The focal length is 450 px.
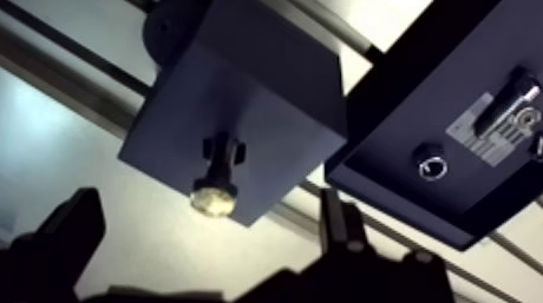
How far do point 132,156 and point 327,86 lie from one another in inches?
3.69

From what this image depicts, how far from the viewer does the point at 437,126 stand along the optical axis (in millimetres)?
252

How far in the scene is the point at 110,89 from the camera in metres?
0.26

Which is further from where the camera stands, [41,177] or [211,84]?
[41,177]

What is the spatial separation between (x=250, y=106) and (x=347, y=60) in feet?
0.27

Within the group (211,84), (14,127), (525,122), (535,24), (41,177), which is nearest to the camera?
(211,84)

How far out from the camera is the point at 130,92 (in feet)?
0.86

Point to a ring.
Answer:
[431, 163]

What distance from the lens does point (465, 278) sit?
0.37 m

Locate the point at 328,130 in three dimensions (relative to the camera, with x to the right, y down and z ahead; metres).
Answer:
(0.023, -0.009, 0.182)

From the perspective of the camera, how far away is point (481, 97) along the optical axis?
236 mm

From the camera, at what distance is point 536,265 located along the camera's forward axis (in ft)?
1.19

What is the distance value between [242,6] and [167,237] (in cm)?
19.8

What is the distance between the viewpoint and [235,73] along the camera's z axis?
168mm

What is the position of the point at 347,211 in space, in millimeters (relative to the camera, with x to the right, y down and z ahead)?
(25, 20, 149)

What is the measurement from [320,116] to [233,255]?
0.622 feet

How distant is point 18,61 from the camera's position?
0.817ft

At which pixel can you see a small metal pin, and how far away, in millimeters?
(510,101), 225 millimeters

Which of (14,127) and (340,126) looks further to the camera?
(14,127)
